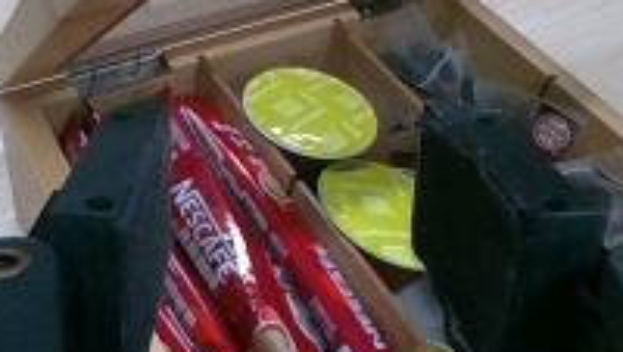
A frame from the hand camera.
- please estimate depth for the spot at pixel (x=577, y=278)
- It's roughly 7.8 centimetres from the lens.
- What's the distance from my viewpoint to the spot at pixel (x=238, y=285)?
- 19.9 centimetres or so.
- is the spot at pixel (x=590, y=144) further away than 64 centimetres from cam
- no
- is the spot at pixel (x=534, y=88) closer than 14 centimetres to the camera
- no
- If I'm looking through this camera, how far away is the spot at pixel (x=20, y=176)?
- Estimated at 23.9 centimetres.
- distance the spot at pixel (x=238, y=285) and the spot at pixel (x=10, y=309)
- Roughly 14.1 centimetres.
